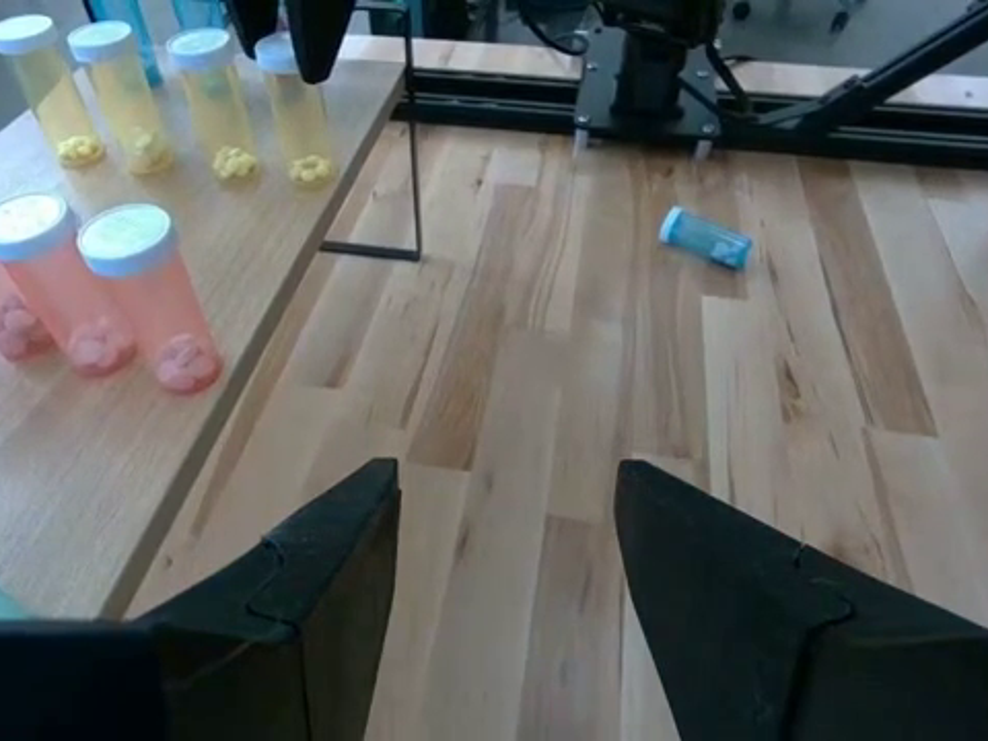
### After swapping the positions of the yellow bottle at (x=106, y=48) and the blue bottle at (x=690, y=233) in an editor, which side of the blue bottle at (x=690, y=233) is the yellow bottle at (x=106, y=48) on, right or left?
Right.

### To slide the yellow bottle at (x=106, y=48) to the horizontal centre of the photo, which way should it move, right or left?
Right.

